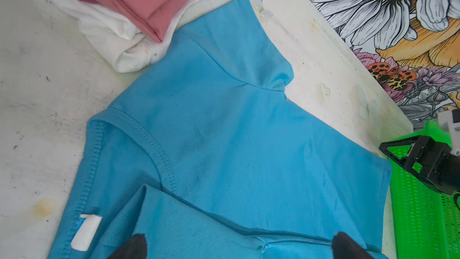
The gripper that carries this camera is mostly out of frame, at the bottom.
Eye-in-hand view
How far in the gripper's pointing direction does the blue cloth at <212, 167> lie beyond the fingertips? -> 12.7 centimetres
How far does the blue cloth at <212, 167> sit to either side of the jaws? -> 3.5 centimetres left
